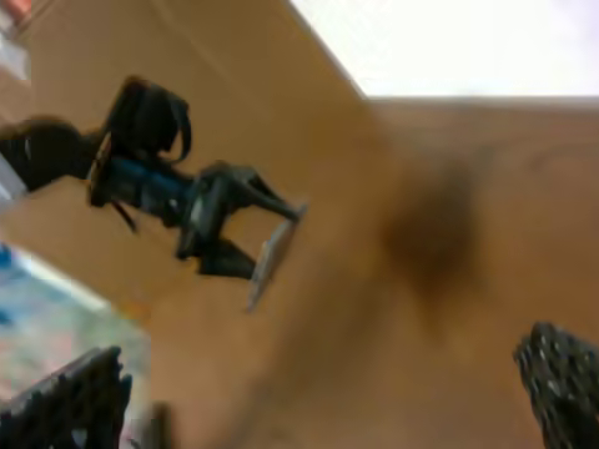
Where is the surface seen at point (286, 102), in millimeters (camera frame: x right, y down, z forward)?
(-30, -285, 948)

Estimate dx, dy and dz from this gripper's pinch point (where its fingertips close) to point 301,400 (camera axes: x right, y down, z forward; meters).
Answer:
(0.001, 0.177, 0.390)

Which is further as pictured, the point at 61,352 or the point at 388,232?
the point at 61,352

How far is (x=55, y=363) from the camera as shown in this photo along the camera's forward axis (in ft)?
3.23

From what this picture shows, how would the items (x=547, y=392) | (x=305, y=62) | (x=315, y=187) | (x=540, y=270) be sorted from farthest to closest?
(x=305, y=62)
(x=315, y=187)
(x=540, y=270)
(x=547, y=392)

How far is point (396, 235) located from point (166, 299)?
64.8cm

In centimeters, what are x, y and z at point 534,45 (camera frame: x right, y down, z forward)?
(28.6, -21.7, 48.0)

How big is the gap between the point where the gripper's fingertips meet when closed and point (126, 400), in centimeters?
4.8

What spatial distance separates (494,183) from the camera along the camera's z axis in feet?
1.67

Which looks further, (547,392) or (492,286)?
(492,286)

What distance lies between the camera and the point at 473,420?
13.37 inches

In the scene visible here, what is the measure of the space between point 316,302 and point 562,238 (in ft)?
1.06

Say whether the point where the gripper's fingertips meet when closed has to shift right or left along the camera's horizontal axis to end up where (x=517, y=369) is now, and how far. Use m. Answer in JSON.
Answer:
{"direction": "right", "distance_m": 0.186}

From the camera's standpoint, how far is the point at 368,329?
1.604 ft

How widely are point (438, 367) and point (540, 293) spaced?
4.69 inches

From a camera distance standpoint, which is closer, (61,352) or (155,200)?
(155,200)

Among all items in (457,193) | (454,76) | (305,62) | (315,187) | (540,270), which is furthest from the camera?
(305,62)

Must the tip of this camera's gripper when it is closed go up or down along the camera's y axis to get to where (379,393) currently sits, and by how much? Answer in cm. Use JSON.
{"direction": "down", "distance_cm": 14.2}

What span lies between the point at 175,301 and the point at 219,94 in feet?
1.58

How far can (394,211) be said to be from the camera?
24.17 inches

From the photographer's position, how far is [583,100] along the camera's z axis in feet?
1.60

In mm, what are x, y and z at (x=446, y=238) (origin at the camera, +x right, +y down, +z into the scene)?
(184, 18, 503)

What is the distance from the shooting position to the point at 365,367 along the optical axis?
17.89 inches

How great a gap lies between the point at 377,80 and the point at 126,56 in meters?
0.52

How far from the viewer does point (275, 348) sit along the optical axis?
0.58 metres

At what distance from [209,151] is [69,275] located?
0.42 meters

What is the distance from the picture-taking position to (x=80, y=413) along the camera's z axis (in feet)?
0.28
